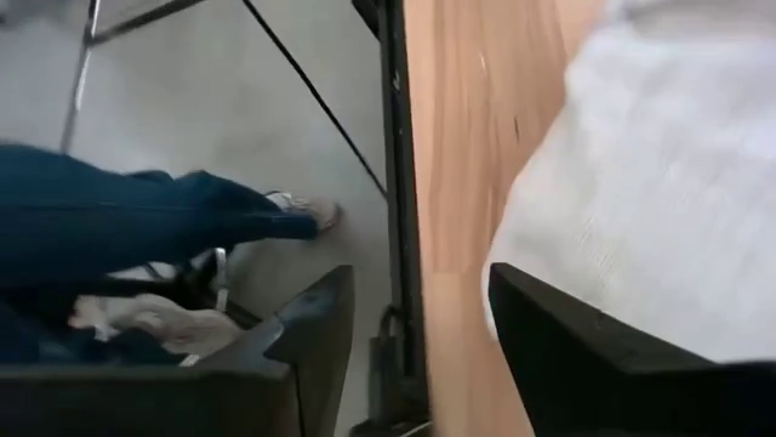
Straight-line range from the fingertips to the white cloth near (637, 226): 11 centimetres.
